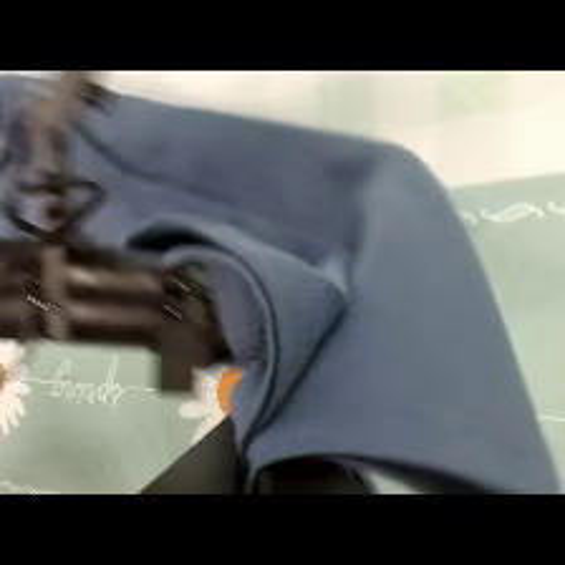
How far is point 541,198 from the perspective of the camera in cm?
32.8

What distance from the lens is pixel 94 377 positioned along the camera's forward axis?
0.540m

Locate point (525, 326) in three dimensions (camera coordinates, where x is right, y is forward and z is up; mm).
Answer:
(162, 334, -7)

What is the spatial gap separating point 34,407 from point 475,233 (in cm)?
45.3

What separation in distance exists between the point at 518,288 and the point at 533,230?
34 mm

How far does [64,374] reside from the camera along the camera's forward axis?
1.848ft

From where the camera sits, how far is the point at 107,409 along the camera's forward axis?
532mm

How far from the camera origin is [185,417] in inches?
18.86

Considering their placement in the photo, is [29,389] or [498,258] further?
[29,389]

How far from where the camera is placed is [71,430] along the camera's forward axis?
56.0 cm

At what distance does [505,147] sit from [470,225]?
0.048 m

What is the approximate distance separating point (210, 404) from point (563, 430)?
0.248m

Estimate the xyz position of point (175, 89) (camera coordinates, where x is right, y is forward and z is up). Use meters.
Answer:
(-0.057, 0.471, 0.183)

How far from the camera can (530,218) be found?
33.0 cm

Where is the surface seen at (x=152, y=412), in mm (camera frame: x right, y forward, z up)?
(-80, 501, -86)

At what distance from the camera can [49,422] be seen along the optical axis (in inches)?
22.77

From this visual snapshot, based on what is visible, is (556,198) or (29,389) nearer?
(556,198)

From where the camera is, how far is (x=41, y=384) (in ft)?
1.914

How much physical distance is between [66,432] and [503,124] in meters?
0.455

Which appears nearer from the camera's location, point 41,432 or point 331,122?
point 331,122

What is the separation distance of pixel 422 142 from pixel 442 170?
0.075 feet
